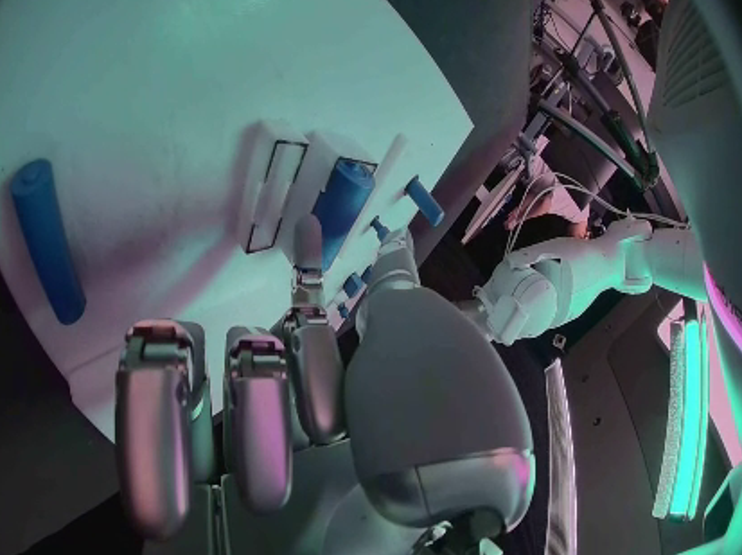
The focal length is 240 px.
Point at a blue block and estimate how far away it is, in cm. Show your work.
Position in the image: (345, 205)
Edges: (316, 200), (357, 220)
Size in pixels = sqrt((357 - 316)^2 + (220 - 200)^2) = 46 px
Real size: about 2.4 cm
Distance = focal length * real size / size in pixels = 240 * 2.4 / 46 = 12.5 cm
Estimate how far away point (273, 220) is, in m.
0.121
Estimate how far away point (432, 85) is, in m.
0.145
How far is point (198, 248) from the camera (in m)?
0.109
